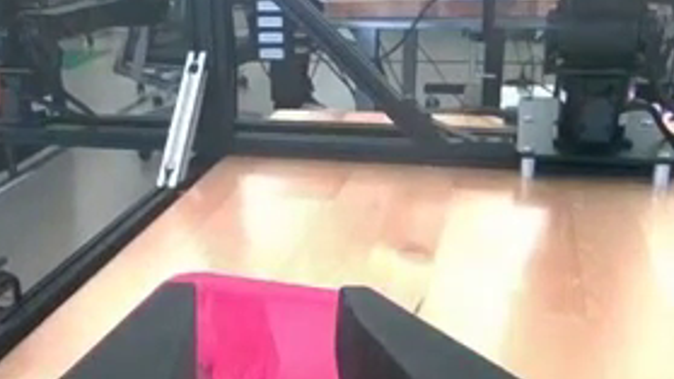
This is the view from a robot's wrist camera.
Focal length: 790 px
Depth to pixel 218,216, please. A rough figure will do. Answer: Estimated at 649 millimeters.
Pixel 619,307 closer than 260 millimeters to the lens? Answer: no
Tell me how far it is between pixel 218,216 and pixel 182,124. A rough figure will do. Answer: Just about 126 millimeters.
